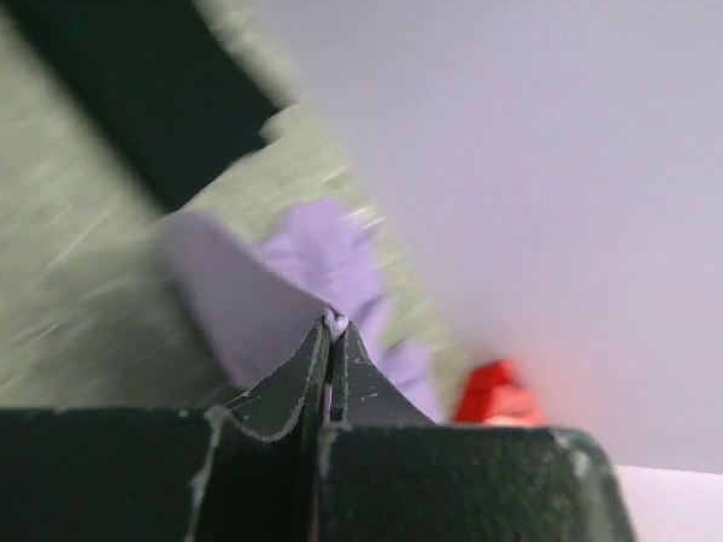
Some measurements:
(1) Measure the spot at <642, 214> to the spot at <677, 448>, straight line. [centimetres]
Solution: Around 52.5 centimetres, point to point.
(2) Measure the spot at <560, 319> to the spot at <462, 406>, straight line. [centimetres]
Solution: Around 23.1 centimetres, point to point.
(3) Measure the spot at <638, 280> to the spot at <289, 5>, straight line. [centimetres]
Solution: Around 58.5 centimetres, point to point.
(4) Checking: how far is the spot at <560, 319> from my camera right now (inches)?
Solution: I'd say 29.6 inches.
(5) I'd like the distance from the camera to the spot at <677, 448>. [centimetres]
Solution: 85.2 centimetres from the camera.
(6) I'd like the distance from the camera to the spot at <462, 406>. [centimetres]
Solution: Looks like 83.8 centimetres.
